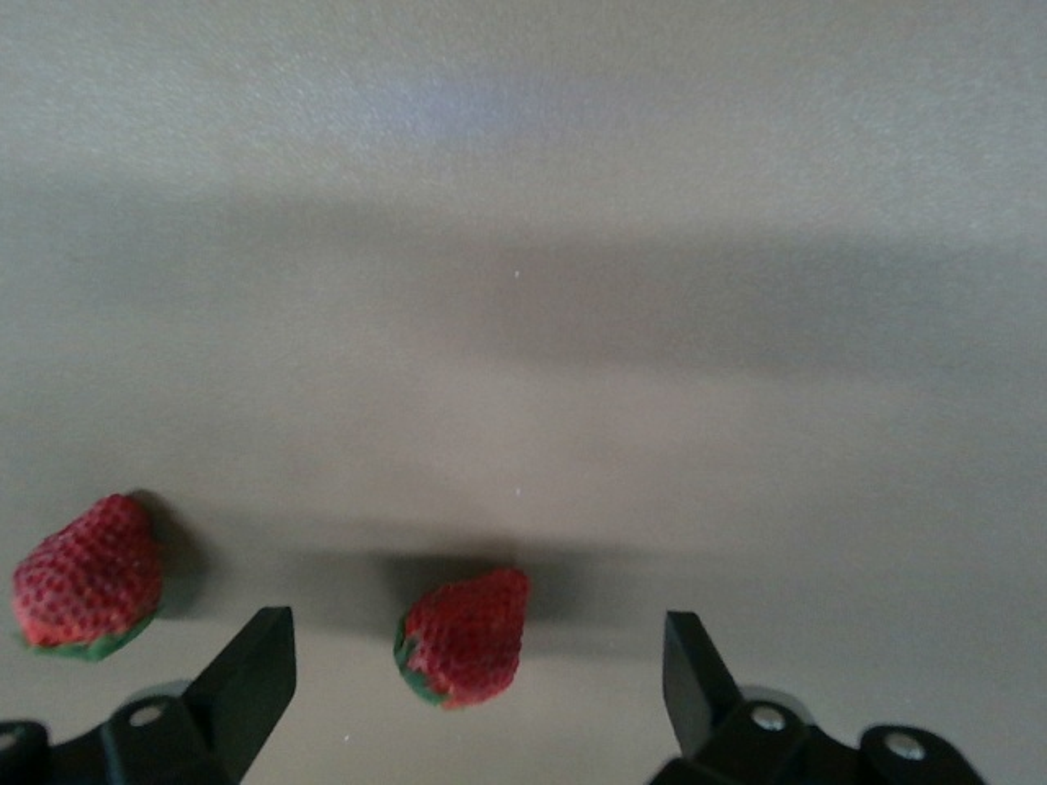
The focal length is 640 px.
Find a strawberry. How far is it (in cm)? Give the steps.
Pixel: (467, 635)
Edge pixels: (396, 664), (524, 624)
Size in the image = sqrt((524 - 396)^2 + (664 - 624)^2) = 134 px
Physical size: about 3.3 cm
Distance = focal length * physical size / size in the image = 640 * 3.3 / 134 = 15.8 cm
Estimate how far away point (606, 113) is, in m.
0.13
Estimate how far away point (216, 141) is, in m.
0.14
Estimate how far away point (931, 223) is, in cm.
13.9
